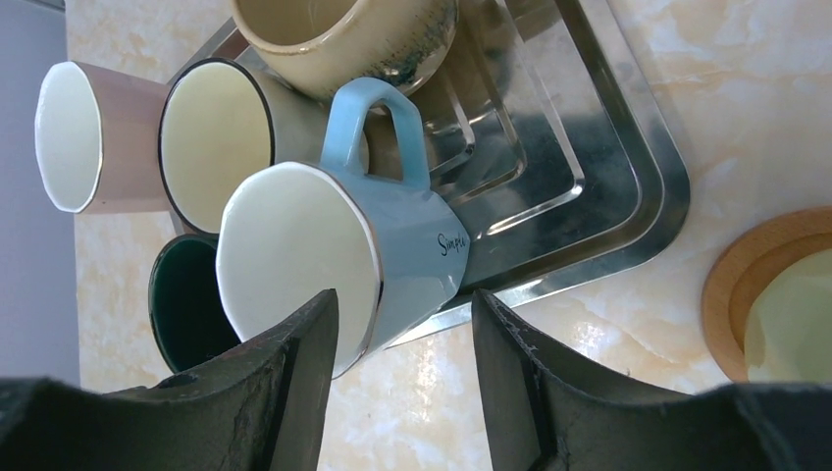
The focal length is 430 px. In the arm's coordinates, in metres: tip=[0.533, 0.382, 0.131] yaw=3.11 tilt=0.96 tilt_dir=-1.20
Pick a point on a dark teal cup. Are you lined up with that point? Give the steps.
Dark teal cup: pixel (194, 336)
Going straight down, the gripper lands at: (405, 296)
Error right in the image ≈ -0.163 m
Error up in the image ≈ -0.040 m
Image right, in the arm's axes = (cos(yaw), sin(yaw)) = (cos(3.11), sin(3.11)) = (-1.000, 0.032)
Image up, in the arm's axes = (-sin(yaw), cos(yaw)) = (-0.032, -1.000)
Move = error right × image right + error up × image up = -0.163 × (-1.000, 0.032) + (-0.040) × (-0.032, -1.000) = (0.164, 0.035) m
Goal = tip + move = (0.533, 0.382) + (0.164, 0.035) = (0.697, 0.417) m
Length of the move = √(0.164² + 0.035²) = 0.168 m
Lined up (within 0.02 m)? 0.168 ≥ 0.02, so no
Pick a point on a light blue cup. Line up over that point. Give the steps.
Light blue cup: pixel (282, 252)
Going straight down, the gripper lands at: (405, 296)
Error right in the image ≈ -0.054 m
Error up in the image ≈ 0.014 m
Image right, in the arm's axes = (cos(yaw), sin(yaw)) = (cos(3.11), sin(3.11)) = (-1.000, 0.032)
Image up, in the arm's axes = (-sin(yaw), cos(yaw)) = (-0.032, -1.000)
Move = error right × image right + error up × image up = -0.054 × (-1.000, 0.032) + 0.014 × (-0.032, -1.000) = (0.054, -0.016) m
Goal = tip + move = (0.533, 0.382) + (0.054, -0.016) = (0.587, 0.366) m
Length of the move = √(0.054² + (-0.016)²) = 0.056 m
Lined up to begin with (within 0.02 m)? 0.056 ≥ 0.02, so no
